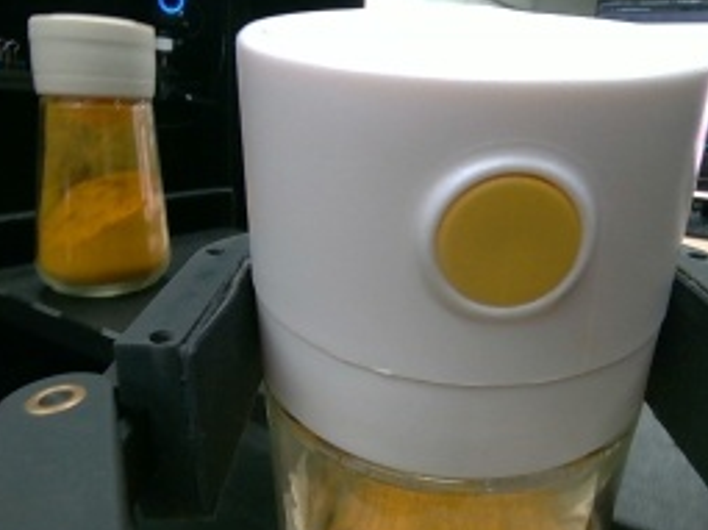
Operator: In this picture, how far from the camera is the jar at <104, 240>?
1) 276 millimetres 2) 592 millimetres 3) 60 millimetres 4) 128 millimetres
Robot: 1
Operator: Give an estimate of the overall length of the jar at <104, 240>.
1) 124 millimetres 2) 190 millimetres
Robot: 1
